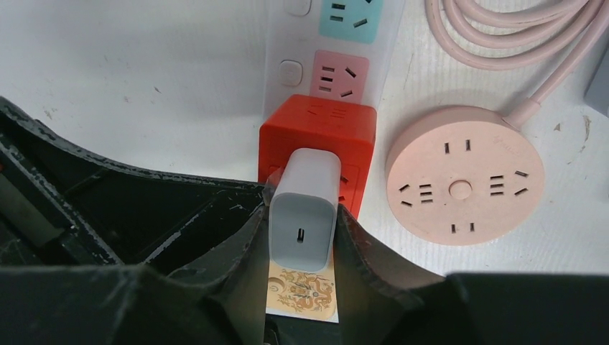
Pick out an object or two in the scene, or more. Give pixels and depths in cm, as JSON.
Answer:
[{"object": "white charger plug", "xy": [303, 205], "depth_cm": 12.3}, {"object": "red cube socket", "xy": [319, 133], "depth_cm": 15.4}]

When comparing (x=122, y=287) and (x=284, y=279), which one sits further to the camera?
(x=284, y=279)

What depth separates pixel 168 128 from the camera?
10.89 inches

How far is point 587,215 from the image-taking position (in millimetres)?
233

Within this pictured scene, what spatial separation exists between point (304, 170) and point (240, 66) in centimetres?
13.8

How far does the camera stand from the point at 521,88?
0.20 meters

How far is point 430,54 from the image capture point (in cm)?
20.4

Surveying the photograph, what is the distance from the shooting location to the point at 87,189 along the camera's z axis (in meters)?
0.12

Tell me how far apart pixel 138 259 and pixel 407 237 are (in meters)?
0.22

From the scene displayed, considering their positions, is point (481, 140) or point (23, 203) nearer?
point (23, 203)

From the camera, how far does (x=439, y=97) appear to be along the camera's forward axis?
0.22 meters

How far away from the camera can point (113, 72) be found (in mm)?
262

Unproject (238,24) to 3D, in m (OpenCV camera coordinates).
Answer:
(-0.050, -0.107, 0.222)

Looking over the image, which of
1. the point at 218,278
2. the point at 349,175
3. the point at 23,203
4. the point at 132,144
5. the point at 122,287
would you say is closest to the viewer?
the point at 122,287

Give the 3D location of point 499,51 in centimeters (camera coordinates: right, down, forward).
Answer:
(12.1, -7.7, 19.4)

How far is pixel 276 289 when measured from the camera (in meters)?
0.21

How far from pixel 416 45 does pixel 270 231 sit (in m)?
0.16

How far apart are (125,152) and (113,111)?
41mm
